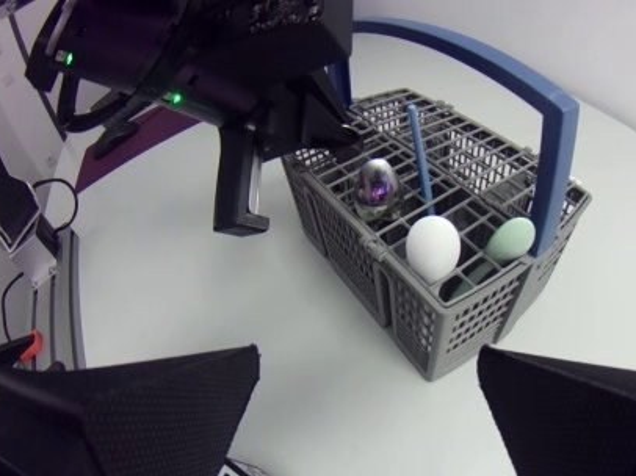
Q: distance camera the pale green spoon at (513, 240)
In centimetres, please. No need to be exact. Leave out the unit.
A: 17
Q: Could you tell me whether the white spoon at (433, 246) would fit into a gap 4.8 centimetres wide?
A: Yes
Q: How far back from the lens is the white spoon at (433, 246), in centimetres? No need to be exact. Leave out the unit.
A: 17
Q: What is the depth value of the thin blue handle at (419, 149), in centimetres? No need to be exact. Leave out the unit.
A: 18
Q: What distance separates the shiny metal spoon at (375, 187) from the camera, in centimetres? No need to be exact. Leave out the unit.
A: 20
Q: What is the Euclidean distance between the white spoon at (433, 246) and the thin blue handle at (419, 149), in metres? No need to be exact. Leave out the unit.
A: 0.06
